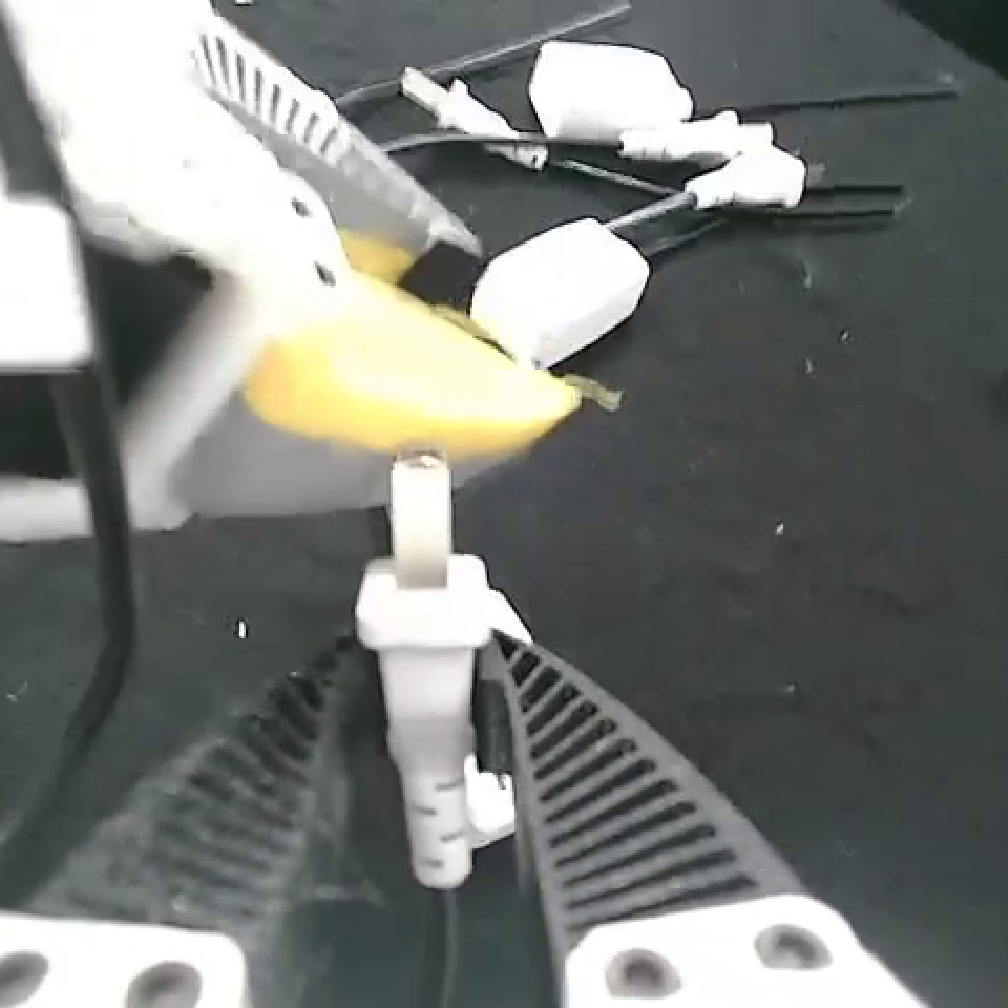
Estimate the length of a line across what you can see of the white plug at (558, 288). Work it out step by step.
True size ≈ 3.4 cm
Edge pixels: (526, 241), (594, 339)
Size in pixels = √((594 - 526)² + (339 - 241)²) = 119 px
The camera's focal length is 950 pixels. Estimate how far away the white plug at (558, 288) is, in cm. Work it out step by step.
Distance = focal length · true size / size in pixels = 950 · 3.4 / 119 = 27.1 cm
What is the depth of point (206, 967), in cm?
7.0
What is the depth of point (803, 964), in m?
0.074
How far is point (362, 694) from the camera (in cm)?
11.4
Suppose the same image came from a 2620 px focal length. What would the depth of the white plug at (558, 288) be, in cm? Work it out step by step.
Distance = focal length · true size / size in pixels = 2620 · 3.4 / 119 = 74.9 cm
